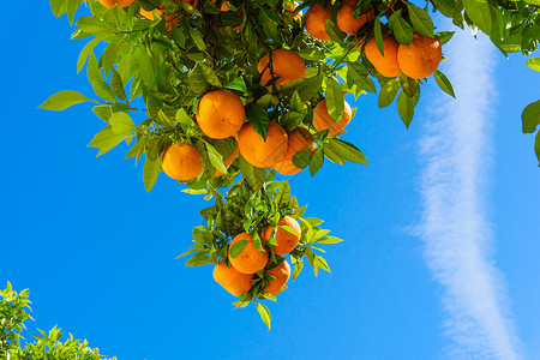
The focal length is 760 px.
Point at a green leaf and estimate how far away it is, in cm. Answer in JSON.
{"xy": [64, 101], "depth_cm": 118.9}
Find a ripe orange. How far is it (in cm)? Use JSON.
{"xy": [263, 147], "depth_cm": 108.6}
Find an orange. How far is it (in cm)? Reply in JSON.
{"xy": [221, 114], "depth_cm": 106.7}
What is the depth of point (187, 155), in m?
1.145
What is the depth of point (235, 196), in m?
1.515
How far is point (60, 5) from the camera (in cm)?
118.0
